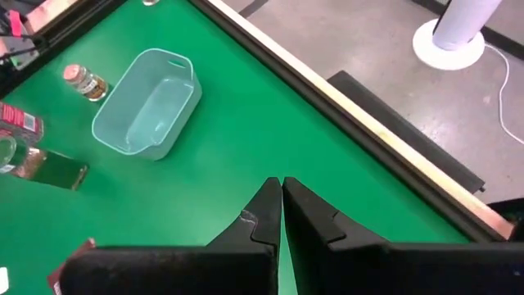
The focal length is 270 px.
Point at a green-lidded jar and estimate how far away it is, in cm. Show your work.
Position in the image: (37, 165)
Edge pixels: (37, 181), (44, 151)
Size in the image = sqrt((44 - 37)**2 + (181 - 151)**2) = 31 px
Real size ~ 4.1 cm
Depth = focal length * real size / size in the image = 270 * 4.1 / 31 = 35.7 cm
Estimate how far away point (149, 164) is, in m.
0.396
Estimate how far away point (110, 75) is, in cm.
48.1
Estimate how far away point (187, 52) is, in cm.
46.0
